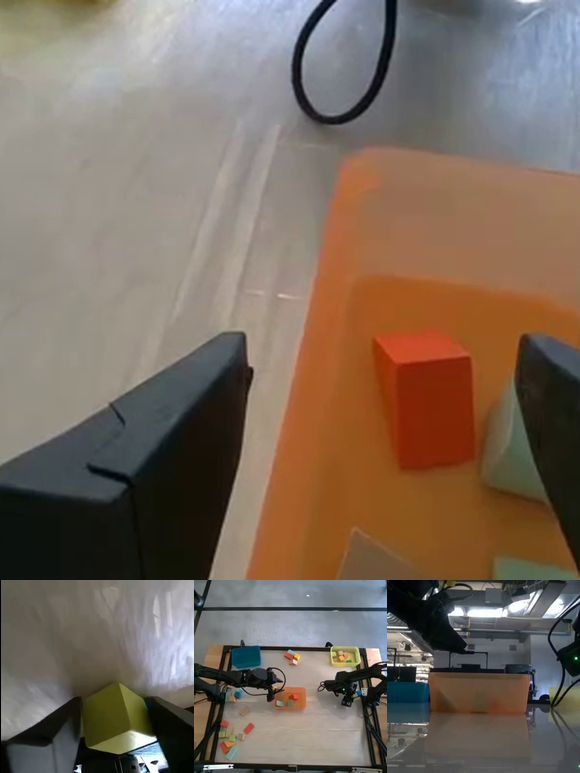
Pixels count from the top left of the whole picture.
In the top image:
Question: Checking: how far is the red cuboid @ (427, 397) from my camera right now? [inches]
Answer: Measured from the camera, the red cuboid @ (427, 397) is 8.8 in away.

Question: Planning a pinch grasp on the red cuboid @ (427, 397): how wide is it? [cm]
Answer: Edge to edge, the red cuboid @ (427, 397) spans 3.2 cm.

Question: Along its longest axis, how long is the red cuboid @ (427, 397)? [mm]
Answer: At its longest, the red cuboid @ (427, 397) measures roughly 50 mm.

